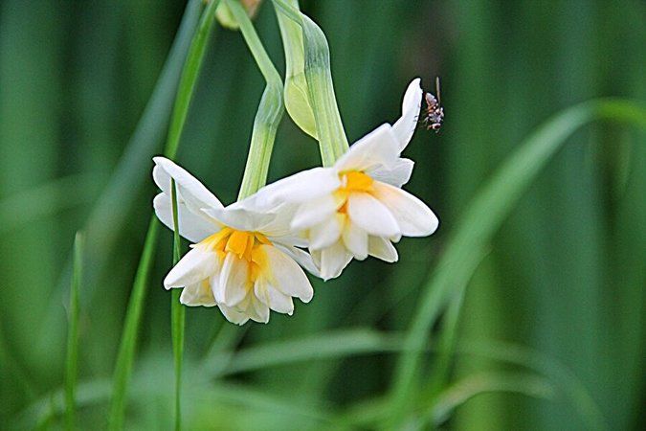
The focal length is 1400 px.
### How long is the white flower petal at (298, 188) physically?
15mm

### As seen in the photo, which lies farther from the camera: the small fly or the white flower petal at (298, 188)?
the small fly

